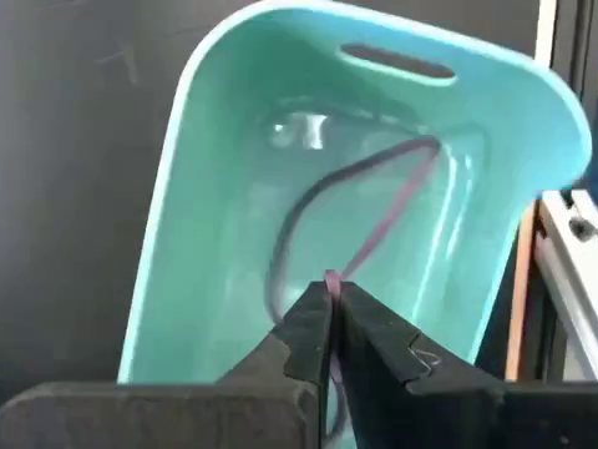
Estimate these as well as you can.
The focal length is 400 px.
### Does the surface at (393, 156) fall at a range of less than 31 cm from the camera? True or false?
True.

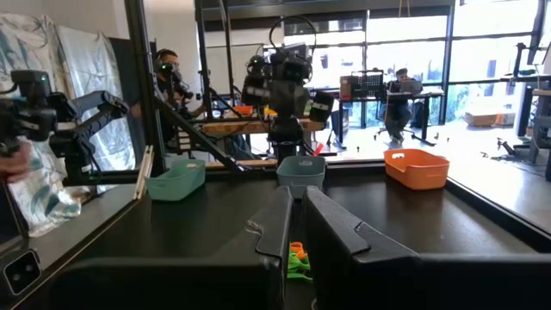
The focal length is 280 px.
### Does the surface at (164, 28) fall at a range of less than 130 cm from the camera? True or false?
False.

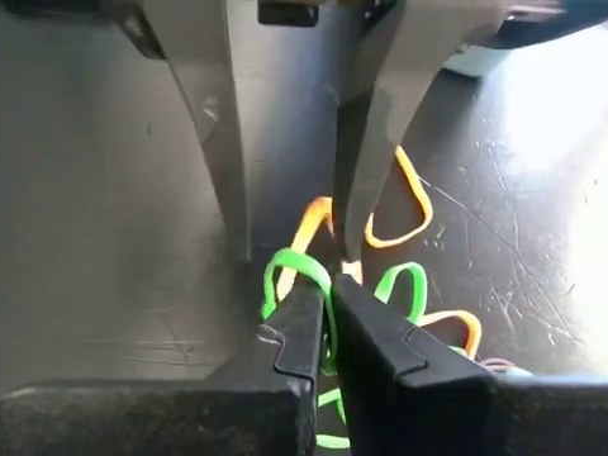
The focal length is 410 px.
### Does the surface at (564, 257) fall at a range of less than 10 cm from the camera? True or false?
False.

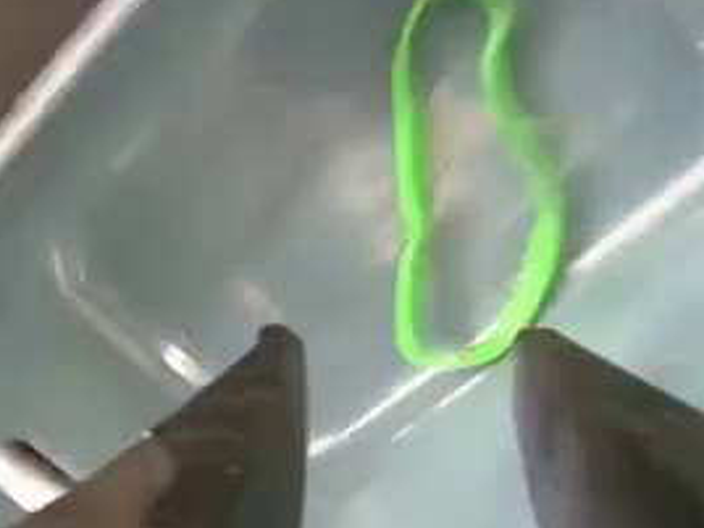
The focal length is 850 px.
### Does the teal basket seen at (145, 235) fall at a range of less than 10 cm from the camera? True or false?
False.

